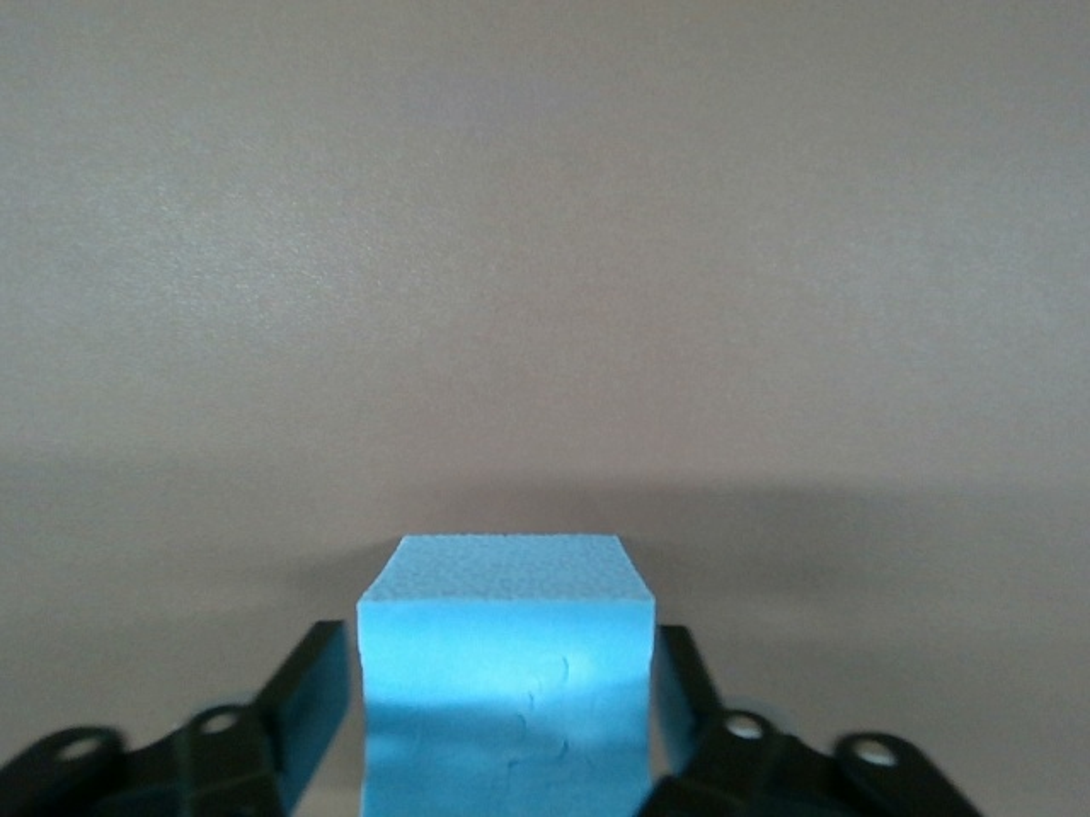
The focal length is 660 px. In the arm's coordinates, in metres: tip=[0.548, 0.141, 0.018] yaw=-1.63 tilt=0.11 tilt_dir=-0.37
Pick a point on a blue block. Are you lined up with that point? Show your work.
Blue block: at (506, 673)
Spot straight below the gripper: (505, 650)
Offset right in the picture ≈ 0.000 m
Offset up in the picture ≈ 0.010 m, after correcting for the viewing angle (in raw pixels, the point is below the landing spot)
Picture right, in the arm's axes = (cos(yaw), sin(yaw)) = (cos(-1.63), sin(-1.63)) = (-0.059, -0.998)
Picture up, in the arm's axes = (-sin(yaw), cos(yaw)) = (0.998, -0.059)
Move = offset right * picture right + offset up * picture up = 0.000 * (-0.059, -0.998) + 0.010 * (0.998, -0.059) = (0.010, -0.001) m
Goal = tip + move = (0.548, 0.141) + (0.010, -0.001) = (0.558, 0.140) m
Distance to move = sqrt(0.010^2 + (-0.001)^2) = 0.010 m
Lined up (within 0.02 m)? 0.010 < 0.02, so yes
